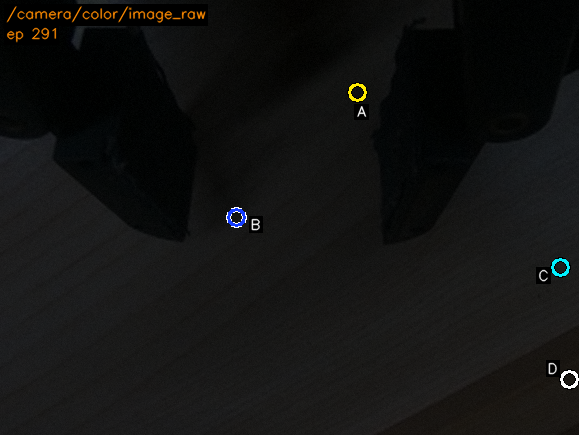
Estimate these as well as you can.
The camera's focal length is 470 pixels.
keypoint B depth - 12 cm
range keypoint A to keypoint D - 9 cm
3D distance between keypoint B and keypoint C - 9 cm
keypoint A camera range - 11 cm
